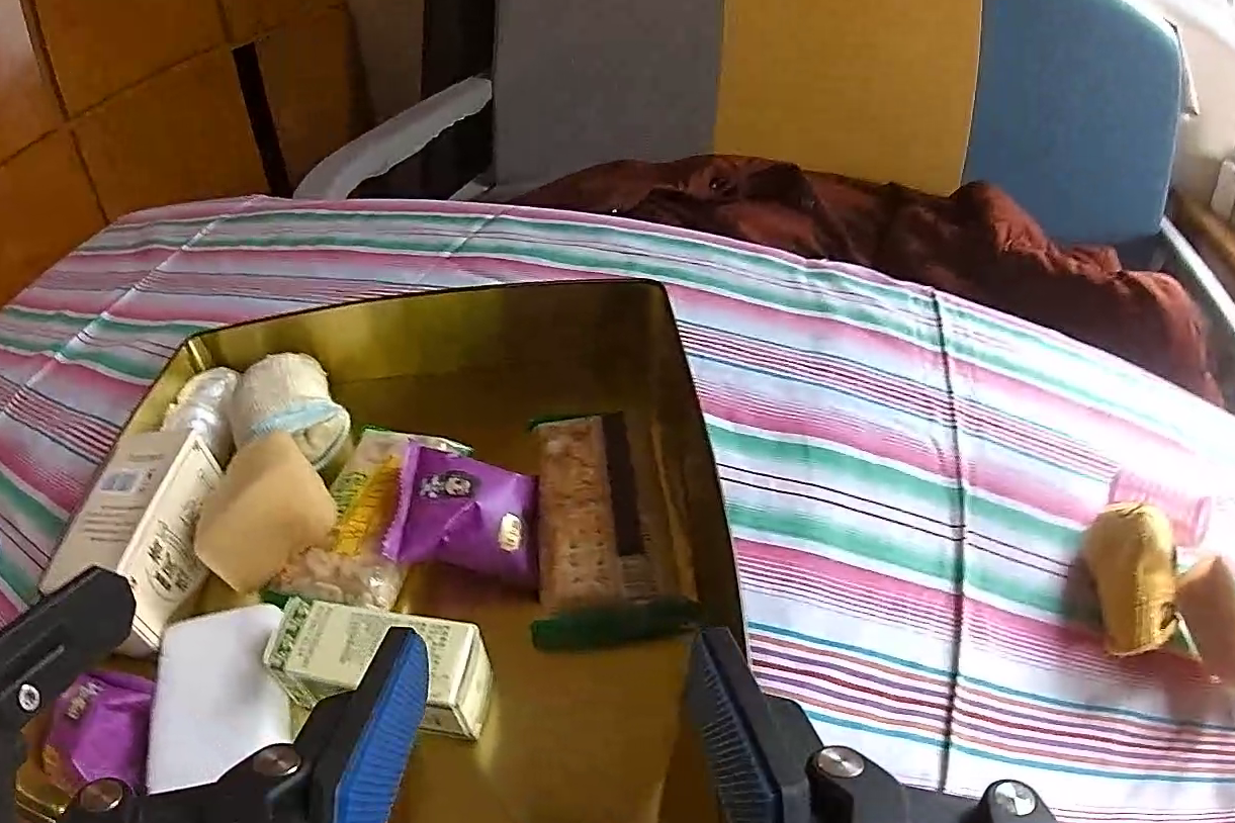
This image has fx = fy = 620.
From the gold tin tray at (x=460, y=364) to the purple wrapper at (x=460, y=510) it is 13 cm.
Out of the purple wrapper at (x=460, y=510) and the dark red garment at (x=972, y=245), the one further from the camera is the dark red garment.
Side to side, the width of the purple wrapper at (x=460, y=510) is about 6 cm.
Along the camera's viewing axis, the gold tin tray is 34 cm out.
